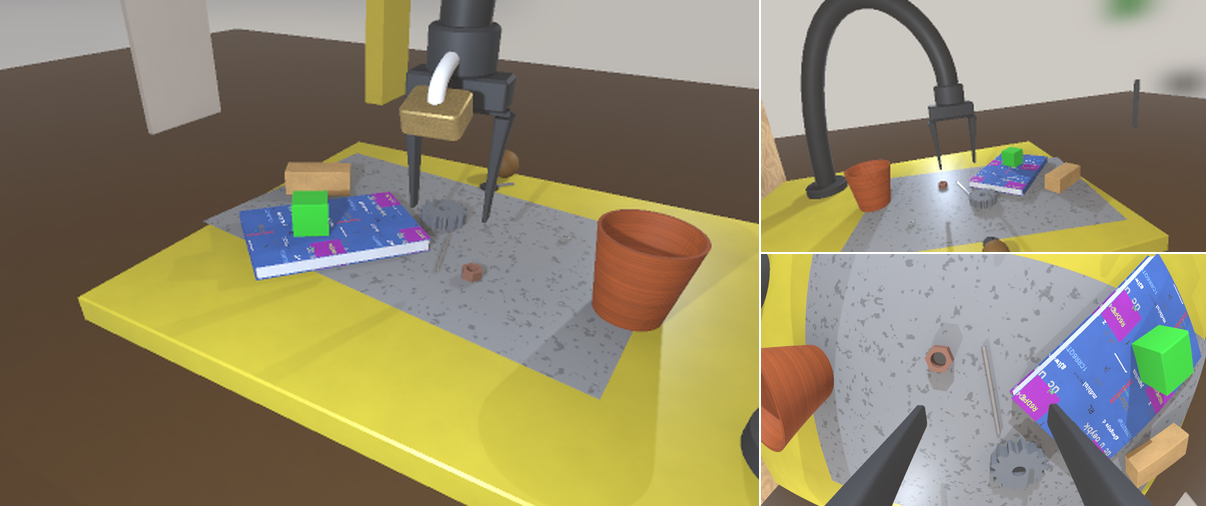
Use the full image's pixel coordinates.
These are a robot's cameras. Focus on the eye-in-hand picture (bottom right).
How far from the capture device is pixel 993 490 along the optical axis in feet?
0.70

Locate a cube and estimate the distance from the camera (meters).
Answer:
(1164,358), 0.105 meters

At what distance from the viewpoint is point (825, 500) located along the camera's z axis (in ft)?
0.81

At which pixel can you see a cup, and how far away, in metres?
(791, 390), 0.106 metres

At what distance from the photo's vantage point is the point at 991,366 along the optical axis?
16.7cm

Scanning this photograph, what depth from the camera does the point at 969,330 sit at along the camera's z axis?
158mm

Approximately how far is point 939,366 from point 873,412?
0.290 feet

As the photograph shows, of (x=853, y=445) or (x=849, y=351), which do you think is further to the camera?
(x=853, y=445)

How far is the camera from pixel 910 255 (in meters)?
0.14

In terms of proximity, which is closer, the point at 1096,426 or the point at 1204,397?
the point at 1096,426

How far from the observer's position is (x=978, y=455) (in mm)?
196

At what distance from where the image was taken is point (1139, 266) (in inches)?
5.16

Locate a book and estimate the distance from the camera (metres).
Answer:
[1108,362], 0.147 metres

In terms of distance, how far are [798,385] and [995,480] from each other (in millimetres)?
197

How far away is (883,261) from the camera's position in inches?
5.46

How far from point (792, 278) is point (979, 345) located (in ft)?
0.73

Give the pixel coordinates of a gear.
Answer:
[1015,459]

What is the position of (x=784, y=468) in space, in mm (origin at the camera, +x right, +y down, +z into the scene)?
(-374, 167, 234)

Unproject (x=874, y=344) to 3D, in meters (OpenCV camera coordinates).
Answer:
(-0.095, -0.031, 0.162)

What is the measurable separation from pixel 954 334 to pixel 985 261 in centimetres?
6.2

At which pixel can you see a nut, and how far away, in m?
(933, 363), 0.160 m

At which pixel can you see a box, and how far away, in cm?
(1156, 455), 16.7 cm

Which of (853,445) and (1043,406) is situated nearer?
(1043,406)
